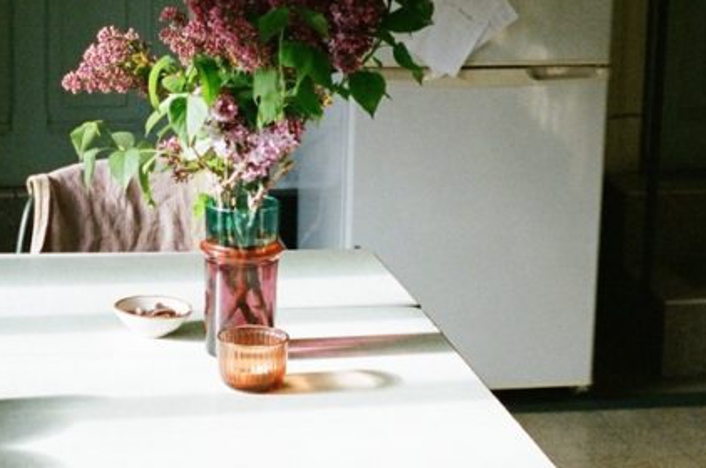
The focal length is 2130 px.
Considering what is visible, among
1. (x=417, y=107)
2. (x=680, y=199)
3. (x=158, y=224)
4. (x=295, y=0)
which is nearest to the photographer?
(x=295, y=0)

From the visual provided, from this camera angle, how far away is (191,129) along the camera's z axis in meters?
2.89

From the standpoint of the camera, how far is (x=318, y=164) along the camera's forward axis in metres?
5.17

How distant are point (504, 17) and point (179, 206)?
4.14ft

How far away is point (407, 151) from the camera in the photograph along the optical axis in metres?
4.90

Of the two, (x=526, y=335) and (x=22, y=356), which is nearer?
(x=22, y=356)

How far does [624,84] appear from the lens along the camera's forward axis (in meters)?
5.89

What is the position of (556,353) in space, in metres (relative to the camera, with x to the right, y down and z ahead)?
(0.49, 0.29, 5.12)

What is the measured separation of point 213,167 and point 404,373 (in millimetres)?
409

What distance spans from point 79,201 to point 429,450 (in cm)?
129

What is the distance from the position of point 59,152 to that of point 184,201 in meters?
1.68

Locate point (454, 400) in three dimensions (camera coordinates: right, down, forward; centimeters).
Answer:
(14, 23, 296)

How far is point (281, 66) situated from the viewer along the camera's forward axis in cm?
282

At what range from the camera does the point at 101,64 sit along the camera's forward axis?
2.90 m

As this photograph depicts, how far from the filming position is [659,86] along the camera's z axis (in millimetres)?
5237

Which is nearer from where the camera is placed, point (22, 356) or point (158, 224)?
point (22, 356)

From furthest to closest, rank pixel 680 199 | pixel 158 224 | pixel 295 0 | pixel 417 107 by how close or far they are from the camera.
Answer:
pixel 680 199 > pixel 417 107 > pixel 158 224 > pixel 295 0

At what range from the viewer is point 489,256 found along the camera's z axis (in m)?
5.02

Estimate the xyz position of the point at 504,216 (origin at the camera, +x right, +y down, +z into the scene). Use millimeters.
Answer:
(355, -41, 5003)

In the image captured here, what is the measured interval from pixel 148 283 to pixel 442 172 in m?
1.62

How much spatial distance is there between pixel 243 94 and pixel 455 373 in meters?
0.52

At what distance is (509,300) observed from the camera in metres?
5.05

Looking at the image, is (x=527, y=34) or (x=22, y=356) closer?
(x=22, y=356)
